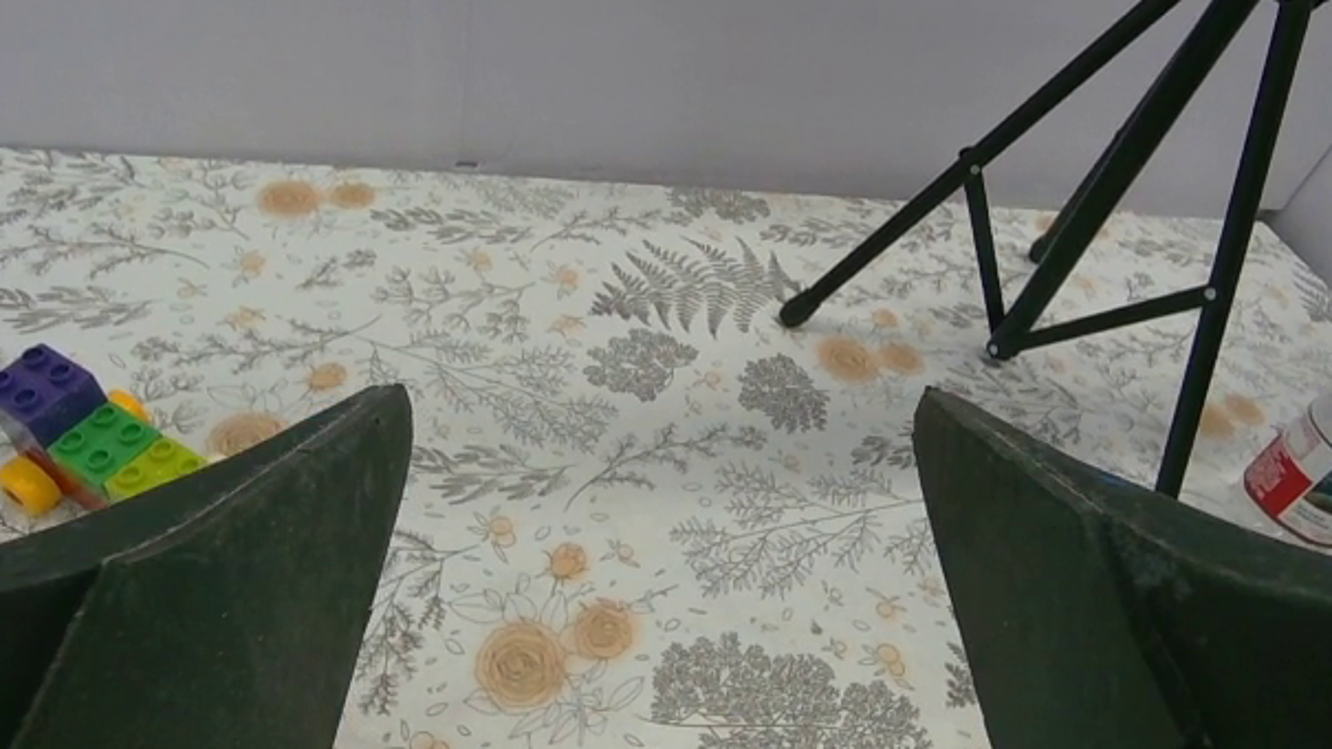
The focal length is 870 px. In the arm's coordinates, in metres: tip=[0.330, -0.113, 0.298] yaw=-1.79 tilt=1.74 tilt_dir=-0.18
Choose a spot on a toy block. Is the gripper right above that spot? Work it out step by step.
Toy block: at (40, 395)
Going straight down, the gripper lands: below the picture
Error right in the picture ≈ -0.228 m
Error up in the picture ≈ 0.146 m
Picture right, in the arm's axes = (cos(yaw), sin(yaw)) = (cos(-1.79), sin(-1.79)) = (-0.217, -0.976)
Picture up, in the arm's axes = (-sin(yaw), cos(yaw)) = (0.976, -0.217)
Move = error right * picture right + error up * picture up = -0.228 * (-0.217, -0.976) + 0.146 * (0.976, -0.217) = (0.192, 0.191) m
Target = tip + move = (0.330, -0.113) + (0.192, 0.191) = (0.522, 0.078) m
Length of the move = sqrt(0.192^2 + 0.191^2) = 0.271 m
Lined up (within 0.02 m)? 0.271 >= 0.02, so no
